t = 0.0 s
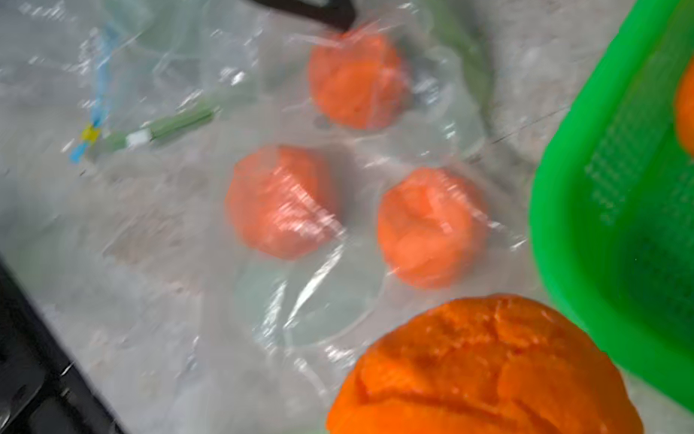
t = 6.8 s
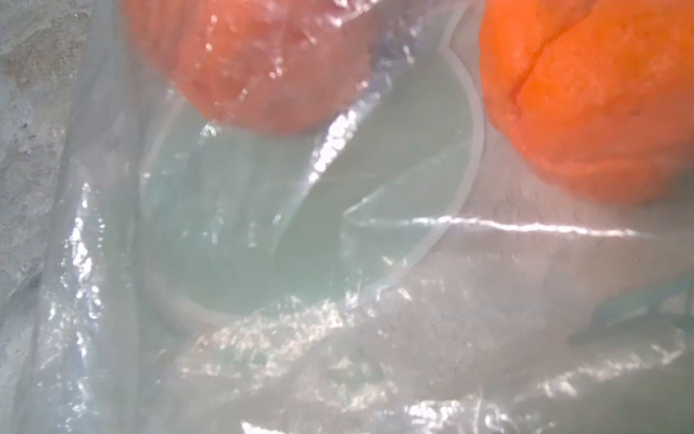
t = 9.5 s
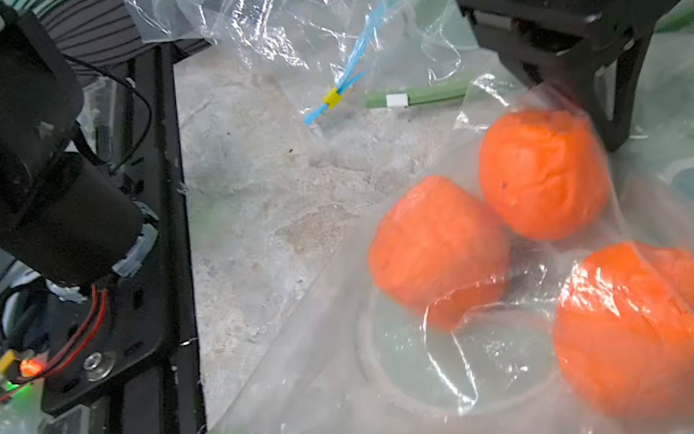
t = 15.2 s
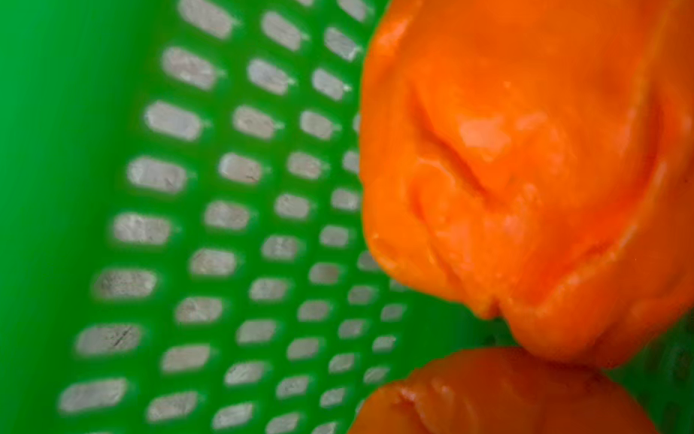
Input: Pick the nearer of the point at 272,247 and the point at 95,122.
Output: The point at 95,122 is closer.
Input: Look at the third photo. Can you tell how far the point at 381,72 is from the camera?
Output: 36.7 cm or so.
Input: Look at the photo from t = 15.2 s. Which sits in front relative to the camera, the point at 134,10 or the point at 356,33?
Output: It looks like the point at 134,10 is nearer.
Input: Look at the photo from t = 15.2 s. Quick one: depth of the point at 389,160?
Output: I'd say 7.8 cm.
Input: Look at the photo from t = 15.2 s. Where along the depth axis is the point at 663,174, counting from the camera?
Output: 5.9 cm.
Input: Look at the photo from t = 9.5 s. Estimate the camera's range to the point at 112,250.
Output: The depth is 35.0 cm.
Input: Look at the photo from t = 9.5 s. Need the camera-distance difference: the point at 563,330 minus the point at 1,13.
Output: That's about -13.7 cm.
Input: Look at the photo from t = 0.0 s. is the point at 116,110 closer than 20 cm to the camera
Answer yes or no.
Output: No
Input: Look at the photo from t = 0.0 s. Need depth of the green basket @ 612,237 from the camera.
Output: It's roughly 27.0 cm from the lens.
